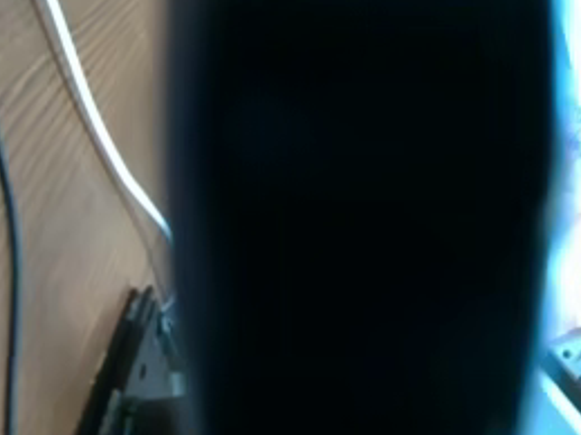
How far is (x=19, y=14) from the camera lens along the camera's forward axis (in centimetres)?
50.0

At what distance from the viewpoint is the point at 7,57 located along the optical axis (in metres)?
0.478

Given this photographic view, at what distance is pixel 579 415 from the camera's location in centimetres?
12.9

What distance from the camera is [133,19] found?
0.728m

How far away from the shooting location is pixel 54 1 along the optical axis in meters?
0.541

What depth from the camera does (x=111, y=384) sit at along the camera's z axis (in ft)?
1.714

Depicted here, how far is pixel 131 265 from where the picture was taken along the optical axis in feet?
2.060

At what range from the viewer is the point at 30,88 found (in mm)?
498

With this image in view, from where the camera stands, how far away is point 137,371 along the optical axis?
0.533 m

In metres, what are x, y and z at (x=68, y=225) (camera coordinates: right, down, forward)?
(-0.155, 0.005, 0.522)
